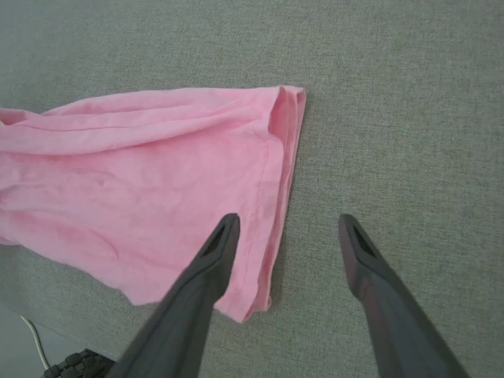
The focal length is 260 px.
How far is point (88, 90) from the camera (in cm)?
25.0
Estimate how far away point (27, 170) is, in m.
0.22
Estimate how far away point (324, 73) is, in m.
0.20
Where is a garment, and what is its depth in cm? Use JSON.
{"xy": [138, 179], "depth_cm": 20.3}
